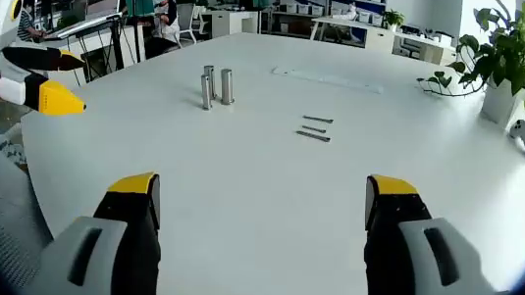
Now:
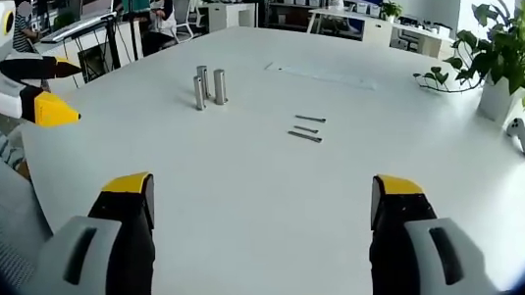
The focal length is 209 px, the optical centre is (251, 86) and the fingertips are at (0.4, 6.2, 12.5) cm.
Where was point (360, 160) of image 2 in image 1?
[364, 161]
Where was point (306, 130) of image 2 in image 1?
[314, 130]
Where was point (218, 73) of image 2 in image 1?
[225, 73]
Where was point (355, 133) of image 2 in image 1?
[362, 134]
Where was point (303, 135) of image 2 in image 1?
[311, 134]
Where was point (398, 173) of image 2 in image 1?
[394, 175]
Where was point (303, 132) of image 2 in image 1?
[311, 132]
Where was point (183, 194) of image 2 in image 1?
[189, 193]
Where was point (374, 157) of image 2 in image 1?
[378, 158]
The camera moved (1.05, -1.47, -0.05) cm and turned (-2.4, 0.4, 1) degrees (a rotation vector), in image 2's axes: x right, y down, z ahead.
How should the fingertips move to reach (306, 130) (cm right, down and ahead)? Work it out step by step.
Match in image 1: (314, 130)
Lens distortion: small
Without the rotation = (314, 130) rotated by (2.4, -0.4, -1) degrees = (313, 120)
Parallax in y = 120 - 130 = -10 px
Pixels from centre = 120 - 86 = 34 px
Depth = (focal length · move down - pixels from centre · move ahead) / parallax = (209 · (-1.47) - 34 · (-0.05)) / (-10) = (-307.23 - (-1.7)) / (-10) = -305.53 / (-10) = 30.6 cm
Right of the camera ≈ 8.3 cm
Down from the camera ≈ 6.8 cm
From the fingertips = (right, down, depth) - fingertips = (8.3, 6.8, 30.6) - (0.4, 6.2, 12.5) = (7.9, 0.6, 18.1) cm
Would closing now pinch that exact spot? no
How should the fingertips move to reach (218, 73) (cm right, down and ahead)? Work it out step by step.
Match in image 1: (225, 73)
Lens distortion: small
Without the rotation = (225, 73) rotated by (2.4, -0.4, -1) degrees = (223, 65)
Parallax in y = 65 - 73 = -8 px, too small to triangulate
Estimated depth ≈ 36.7 cm
Right of the camera ≈ -6.0 cm
Down from the camera ≈ -2.2 cm
From the fingertips = (right, down, depth) - fingertips = (-6.0, -2.2, 36.7) - (0.4, 6.2, 12.5) = (-6.4, -8.4, 24.2) cm
Would closing now pinch that exact spot? no
